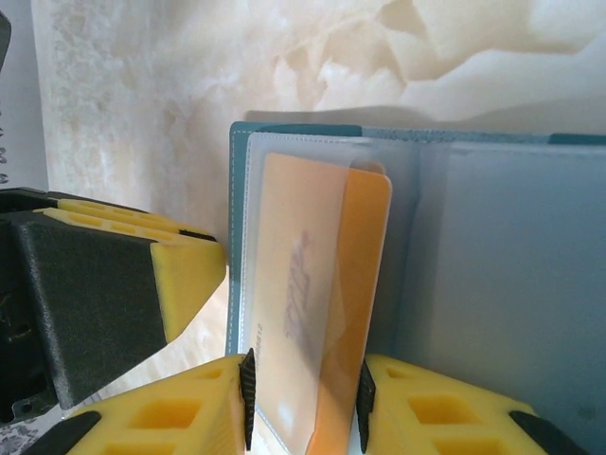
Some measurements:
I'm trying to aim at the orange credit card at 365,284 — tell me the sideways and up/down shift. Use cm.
1.3 cm right; 2.7 cm up
